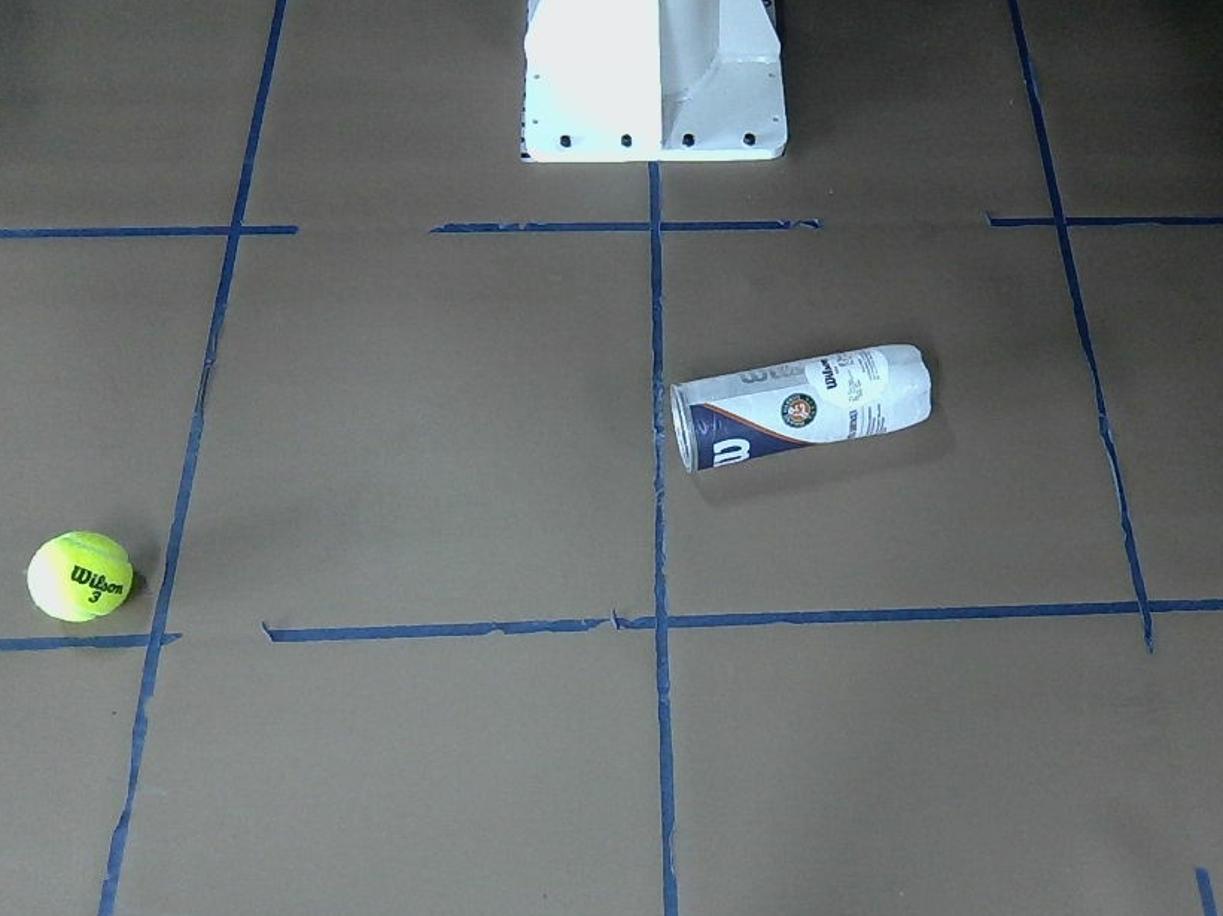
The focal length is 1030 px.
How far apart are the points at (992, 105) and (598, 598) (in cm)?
66.7
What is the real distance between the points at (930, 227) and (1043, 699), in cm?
47.0
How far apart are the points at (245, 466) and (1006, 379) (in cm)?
67.4
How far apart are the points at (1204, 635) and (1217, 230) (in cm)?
42.9
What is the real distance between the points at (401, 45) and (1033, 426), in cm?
75.6
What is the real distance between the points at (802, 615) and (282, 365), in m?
0.511
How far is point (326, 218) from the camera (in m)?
0.980
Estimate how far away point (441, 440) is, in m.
0.890
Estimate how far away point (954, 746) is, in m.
0.805
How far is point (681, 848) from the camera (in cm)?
76.3
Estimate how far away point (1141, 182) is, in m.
1.051
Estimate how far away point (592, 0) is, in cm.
98.9
